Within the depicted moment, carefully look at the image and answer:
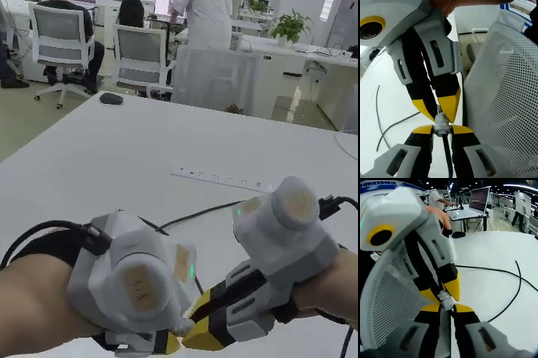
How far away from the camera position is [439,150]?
0.21m

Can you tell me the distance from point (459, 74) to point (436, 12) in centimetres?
29.5

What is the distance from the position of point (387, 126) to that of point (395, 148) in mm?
343

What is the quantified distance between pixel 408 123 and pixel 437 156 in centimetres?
15.7

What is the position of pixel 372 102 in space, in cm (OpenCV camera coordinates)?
(-47.4, 9.3, 37.6)

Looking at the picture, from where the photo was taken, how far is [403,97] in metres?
0.34

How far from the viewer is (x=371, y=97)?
40.6cm

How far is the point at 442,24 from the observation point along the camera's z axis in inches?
2.26

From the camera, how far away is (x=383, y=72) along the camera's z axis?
509mm

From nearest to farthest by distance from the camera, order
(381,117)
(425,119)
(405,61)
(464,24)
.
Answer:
(405,61)
(425,119)
(381,117)
(464,24)

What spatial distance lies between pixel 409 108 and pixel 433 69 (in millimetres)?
286

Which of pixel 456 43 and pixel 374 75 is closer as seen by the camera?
pixel 456 43

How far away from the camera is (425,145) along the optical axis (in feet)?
0.20

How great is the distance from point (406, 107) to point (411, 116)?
0.05m

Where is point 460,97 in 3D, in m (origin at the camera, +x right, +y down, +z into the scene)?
(0.040, 0.030, 0.288)

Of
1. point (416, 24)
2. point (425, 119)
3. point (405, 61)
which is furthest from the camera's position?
point (425, 119)

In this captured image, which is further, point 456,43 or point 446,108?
point 446,108

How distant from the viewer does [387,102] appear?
35.0cm

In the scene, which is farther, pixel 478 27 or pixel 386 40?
pixel 478 27

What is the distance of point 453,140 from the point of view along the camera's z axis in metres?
0.07

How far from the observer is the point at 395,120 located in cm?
28.9

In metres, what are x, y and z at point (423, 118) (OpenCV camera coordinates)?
(-0.087, 0.103, 0.275)

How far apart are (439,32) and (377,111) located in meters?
0.49
